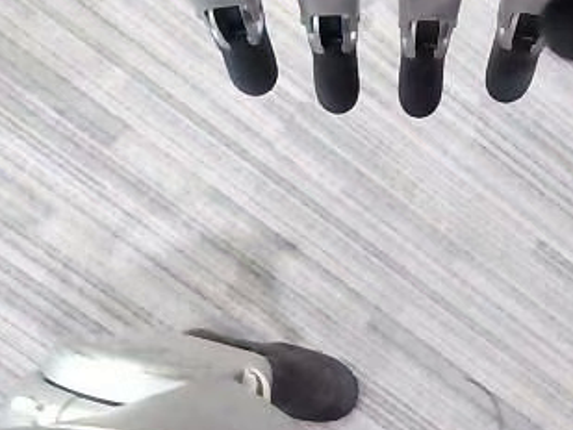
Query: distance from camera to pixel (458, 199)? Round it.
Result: Somewhere near 62 cm.
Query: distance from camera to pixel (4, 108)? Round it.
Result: Somewhere near 63 cm.
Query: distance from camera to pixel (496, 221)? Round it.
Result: Somewhere near 61 cm.
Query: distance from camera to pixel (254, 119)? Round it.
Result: Somewhere near 63 cm.
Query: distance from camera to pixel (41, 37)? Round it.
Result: Somewhere near 64 cm.
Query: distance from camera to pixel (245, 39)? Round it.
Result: Somewhere near 16 cm.
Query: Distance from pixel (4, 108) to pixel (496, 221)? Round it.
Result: Approximately 52 cm.
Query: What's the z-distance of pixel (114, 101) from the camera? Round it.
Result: 63 cm, roughly.
